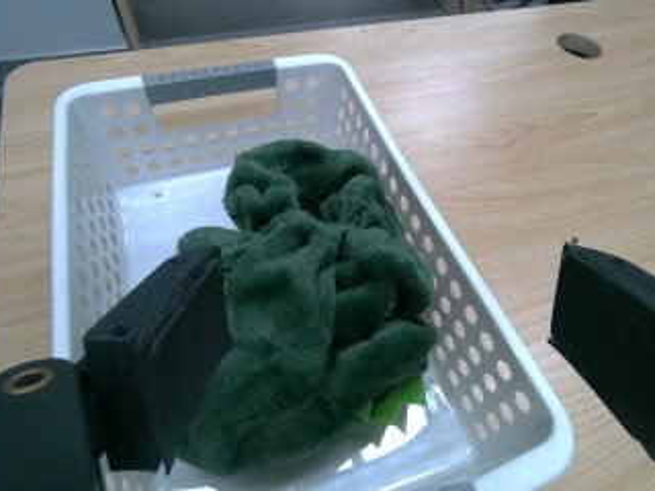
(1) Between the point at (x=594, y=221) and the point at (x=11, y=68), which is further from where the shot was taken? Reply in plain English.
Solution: It's the point at (x=11, y=68).
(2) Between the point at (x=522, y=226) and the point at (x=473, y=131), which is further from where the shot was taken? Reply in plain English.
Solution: It's the point at (x=473, y=131).
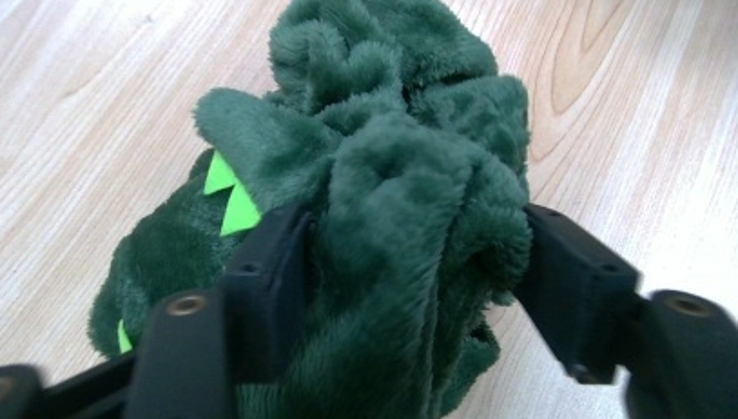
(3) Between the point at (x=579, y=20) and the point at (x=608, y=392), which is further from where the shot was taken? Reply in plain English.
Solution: It's the point at (x=579, y=20).
